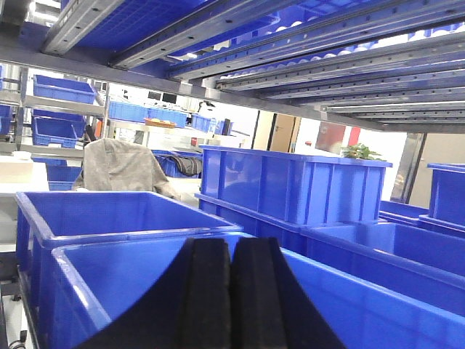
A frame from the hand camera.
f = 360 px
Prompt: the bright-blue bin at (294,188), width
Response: 15.1 centimeters

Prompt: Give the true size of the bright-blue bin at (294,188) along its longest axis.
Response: 49.3 centimeters

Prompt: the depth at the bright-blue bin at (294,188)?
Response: 79.0 centimeters

